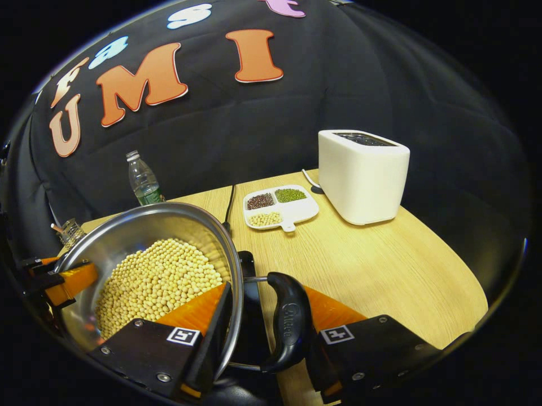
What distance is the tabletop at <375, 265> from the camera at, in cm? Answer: 21.5 cm
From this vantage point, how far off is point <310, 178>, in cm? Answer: 49.5 cm
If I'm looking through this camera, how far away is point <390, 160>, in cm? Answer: 21.7 cm
